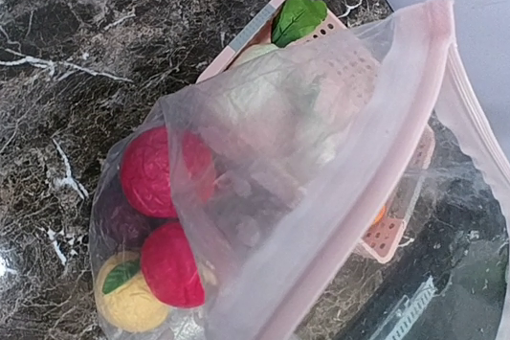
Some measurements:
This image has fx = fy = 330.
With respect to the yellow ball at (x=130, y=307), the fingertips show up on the right side of the frame.
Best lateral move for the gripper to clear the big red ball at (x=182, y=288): right.
